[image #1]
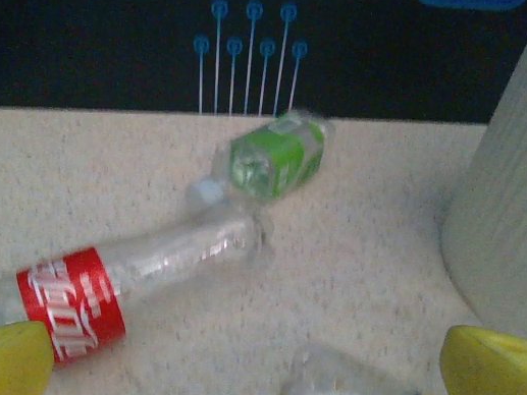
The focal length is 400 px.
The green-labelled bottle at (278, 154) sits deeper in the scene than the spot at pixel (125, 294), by 11 cm.
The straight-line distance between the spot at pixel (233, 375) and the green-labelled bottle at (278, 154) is 18 cm.
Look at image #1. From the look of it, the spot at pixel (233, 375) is 25 cm from the camera.
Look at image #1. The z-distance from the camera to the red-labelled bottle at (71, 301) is 21 cm.
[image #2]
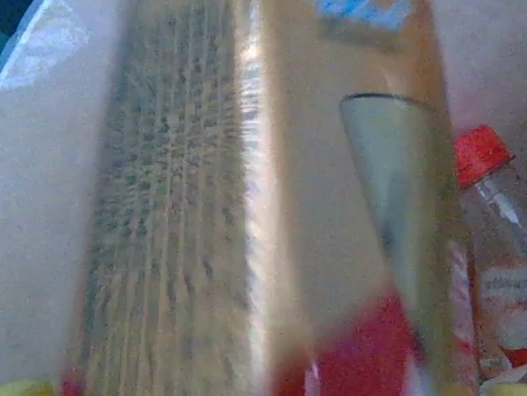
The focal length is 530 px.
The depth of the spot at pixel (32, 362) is 12 cm.
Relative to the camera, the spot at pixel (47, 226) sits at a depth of 13 cm.
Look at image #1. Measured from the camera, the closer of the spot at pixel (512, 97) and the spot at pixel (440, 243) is the spot at pixel (512, 97).
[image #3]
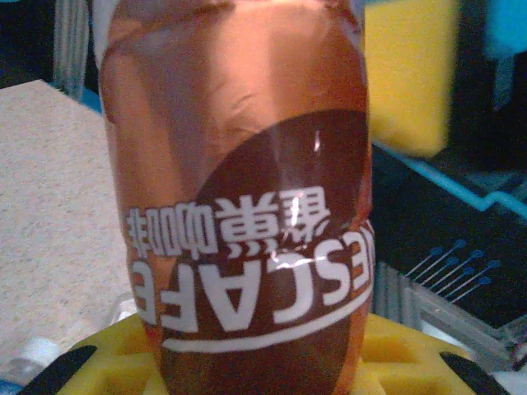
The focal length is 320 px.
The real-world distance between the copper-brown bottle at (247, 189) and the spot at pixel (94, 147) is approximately 57 cm.
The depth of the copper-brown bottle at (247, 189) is 5 cm.
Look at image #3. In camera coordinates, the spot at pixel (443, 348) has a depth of 6 cm.
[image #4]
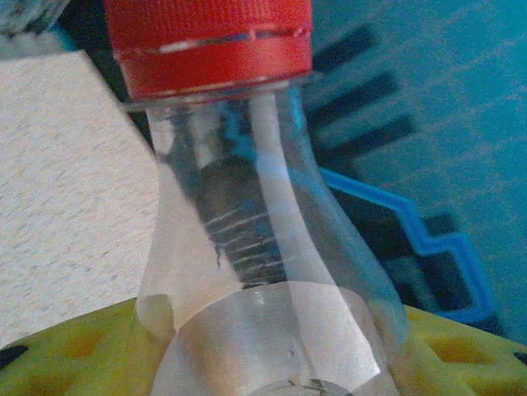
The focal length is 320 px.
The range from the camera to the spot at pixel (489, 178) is 29 cm.
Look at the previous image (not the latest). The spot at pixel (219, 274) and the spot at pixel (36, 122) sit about 61 cm from each other.
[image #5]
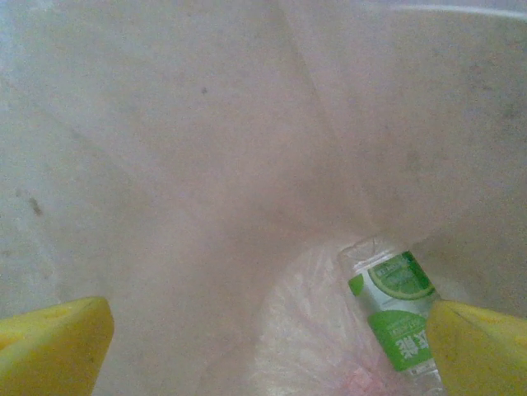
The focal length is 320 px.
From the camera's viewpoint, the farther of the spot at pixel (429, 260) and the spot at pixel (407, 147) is the spot at pixel (429, 260).
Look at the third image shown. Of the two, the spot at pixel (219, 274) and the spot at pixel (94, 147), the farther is the spot at pixel (94, 147).
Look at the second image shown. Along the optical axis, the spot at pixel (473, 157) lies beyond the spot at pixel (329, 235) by 15 cm.
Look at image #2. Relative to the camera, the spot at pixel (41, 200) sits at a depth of 13 cm.
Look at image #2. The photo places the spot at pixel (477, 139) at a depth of 22 cm.
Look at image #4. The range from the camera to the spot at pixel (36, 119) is 32 cm.
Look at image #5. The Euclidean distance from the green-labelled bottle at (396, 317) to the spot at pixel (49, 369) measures 22 cm.
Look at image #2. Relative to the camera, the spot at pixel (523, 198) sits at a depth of 23 cm.
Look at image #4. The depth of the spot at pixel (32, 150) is 30 cm.
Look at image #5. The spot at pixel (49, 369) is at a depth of 7 cm.
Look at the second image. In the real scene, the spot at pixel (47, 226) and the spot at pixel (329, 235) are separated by 9 cm, point to point.
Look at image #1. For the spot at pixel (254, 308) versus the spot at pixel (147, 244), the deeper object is the spot at pixel (254, 308).
